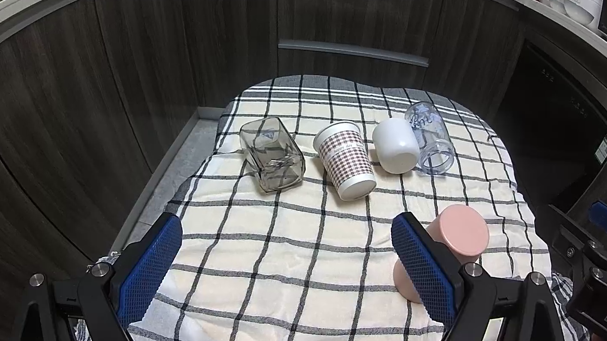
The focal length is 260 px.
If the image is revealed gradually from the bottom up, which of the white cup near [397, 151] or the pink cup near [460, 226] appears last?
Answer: the white cup
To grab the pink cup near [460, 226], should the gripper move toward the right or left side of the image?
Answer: right
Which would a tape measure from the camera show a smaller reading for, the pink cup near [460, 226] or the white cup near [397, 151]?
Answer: the pink cup
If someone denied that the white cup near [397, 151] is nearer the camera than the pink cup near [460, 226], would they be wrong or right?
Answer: right
